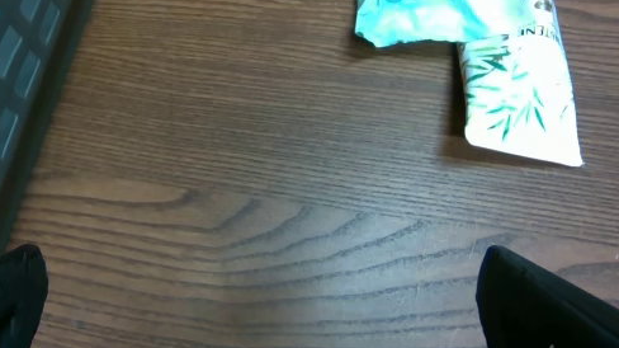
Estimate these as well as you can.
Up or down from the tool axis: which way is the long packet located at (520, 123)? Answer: down
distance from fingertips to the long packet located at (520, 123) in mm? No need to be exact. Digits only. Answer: 198
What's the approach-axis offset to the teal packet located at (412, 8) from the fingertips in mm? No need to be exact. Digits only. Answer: 186
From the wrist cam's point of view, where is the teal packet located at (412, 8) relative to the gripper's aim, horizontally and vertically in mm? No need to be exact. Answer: right: 96 and up: 25
